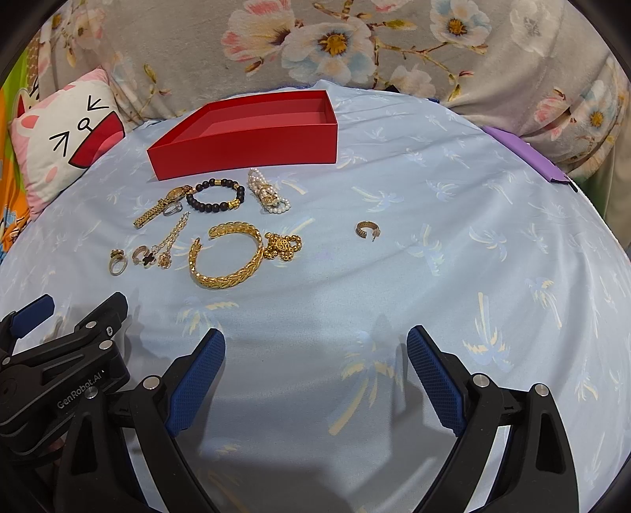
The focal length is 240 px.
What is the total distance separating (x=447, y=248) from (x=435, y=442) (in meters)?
0.141

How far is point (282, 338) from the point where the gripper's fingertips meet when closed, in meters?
0.021

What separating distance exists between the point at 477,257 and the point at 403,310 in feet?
0.292

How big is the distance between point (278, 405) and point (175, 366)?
55 mm

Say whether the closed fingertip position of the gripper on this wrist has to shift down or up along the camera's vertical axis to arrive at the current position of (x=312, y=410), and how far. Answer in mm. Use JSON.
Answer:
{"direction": "down", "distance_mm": 34}

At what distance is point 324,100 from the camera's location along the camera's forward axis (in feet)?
1.287

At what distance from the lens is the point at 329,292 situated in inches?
5.91

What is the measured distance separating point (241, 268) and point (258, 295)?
28 millimetres

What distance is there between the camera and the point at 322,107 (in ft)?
1.338

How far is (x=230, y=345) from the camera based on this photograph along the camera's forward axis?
126mm

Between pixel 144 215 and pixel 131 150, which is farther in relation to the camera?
pixel 131 150

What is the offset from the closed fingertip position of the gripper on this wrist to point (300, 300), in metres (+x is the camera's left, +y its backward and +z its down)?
(0.011, -0.017, -0.015)

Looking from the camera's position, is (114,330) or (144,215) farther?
(144,215)

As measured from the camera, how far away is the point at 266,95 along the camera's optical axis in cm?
38.2

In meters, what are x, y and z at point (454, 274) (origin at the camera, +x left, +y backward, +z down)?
(-0.099, -0.157, 0.007)

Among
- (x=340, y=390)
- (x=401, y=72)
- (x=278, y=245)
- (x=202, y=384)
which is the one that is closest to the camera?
(x=202, y=384)

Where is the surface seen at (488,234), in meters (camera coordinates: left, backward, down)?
(-0.160, -0.186, -0.028)

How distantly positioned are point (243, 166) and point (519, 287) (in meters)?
0.309

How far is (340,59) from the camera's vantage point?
0.428 m

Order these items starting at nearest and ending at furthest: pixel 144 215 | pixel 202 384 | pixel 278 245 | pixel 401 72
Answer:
pixel 202 384
pixel 278 245
pixel 144 215
pixel 401 72

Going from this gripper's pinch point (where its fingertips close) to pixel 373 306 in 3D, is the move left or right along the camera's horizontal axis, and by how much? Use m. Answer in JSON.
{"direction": "right", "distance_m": 0.033}

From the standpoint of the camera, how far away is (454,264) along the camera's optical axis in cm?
16.3

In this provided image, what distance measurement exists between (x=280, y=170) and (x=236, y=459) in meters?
0.265

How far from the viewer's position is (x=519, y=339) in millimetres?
120

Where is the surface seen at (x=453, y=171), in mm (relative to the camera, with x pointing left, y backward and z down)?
(-181, -271, -124)

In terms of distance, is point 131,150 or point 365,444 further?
point 131,150

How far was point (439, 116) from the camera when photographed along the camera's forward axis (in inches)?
16.20
